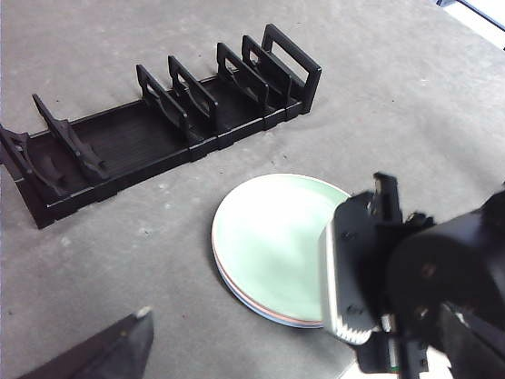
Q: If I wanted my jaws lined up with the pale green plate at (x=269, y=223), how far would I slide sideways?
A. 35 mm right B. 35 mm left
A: B
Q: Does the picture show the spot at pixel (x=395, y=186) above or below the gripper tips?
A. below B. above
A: B
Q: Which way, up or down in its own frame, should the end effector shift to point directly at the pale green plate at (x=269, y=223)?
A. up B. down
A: B
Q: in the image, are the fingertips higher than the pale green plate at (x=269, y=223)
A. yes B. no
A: B
